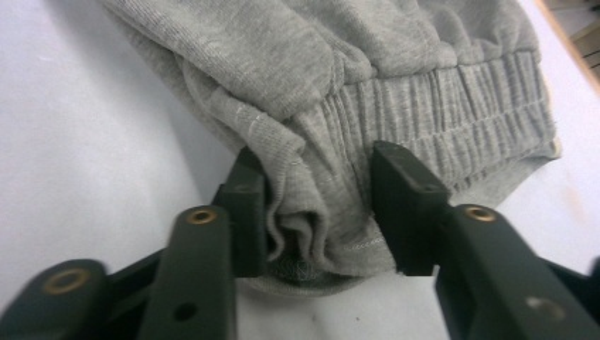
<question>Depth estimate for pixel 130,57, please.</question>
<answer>4.2 inches</answer>
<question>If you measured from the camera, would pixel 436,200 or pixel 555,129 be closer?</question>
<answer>Pixel 436,200</answer>
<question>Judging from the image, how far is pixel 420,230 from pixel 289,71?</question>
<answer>1.9 inches</answer>
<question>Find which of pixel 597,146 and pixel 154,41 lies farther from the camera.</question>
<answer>Pixel 597,146</answer>
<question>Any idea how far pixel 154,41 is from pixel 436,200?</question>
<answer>3.3 inches</answer>
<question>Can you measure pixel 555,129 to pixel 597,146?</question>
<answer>5.9 inches</answer>
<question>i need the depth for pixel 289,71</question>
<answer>3.0 inches</answer>
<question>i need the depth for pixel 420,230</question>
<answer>2.6 inches</answer>
